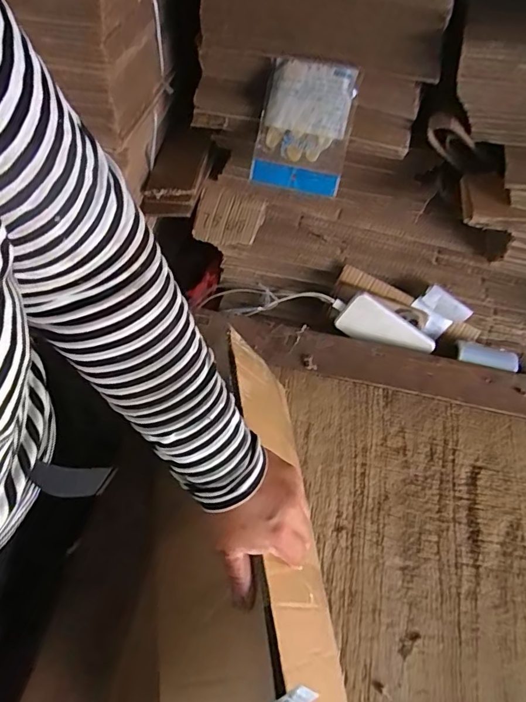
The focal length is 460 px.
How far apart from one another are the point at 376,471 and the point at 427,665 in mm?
225

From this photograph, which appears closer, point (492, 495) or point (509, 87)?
point (509, 87)

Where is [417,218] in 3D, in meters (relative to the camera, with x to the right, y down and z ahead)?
(0.251, -0.214, 0.746)

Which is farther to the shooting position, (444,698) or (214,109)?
(214,109)

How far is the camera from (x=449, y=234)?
74.6cm

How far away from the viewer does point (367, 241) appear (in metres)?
0.798

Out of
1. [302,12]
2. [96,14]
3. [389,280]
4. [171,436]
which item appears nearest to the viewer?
[171,436]

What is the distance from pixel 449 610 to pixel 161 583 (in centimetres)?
34.6

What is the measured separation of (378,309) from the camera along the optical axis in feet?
2.505

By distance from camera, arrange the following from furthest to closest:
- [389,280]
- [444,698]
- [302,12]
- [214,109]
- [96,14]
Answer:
[389,280] → [214,109] → [302,12] → [96,14] → [444,698]

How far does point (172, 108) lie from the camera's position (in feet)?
2.529

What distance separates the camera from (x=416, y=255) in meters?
0.782

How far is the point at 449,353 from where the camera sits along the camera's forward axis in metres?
0.771

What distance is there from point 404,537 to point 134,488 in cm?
35.8

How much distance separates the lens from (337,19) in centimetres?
60.3

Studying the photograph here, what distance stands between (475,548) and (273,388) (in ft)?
1.082

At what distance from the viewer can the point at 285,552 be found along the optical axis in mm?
402

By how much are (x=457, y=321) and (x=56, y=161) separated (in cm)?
69.6

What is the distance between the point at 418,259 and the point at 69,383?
1.921ft

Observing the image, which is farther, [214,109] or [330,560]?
[214,109]

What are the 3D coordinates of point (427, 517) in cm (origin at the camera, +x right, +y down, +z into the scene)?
(21.8, 22.1, 60.9)

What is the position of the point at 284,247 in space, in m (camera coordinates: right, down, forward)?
(0.039, -0.184, 0.818)

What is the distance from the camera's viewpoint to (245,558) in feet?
1.314
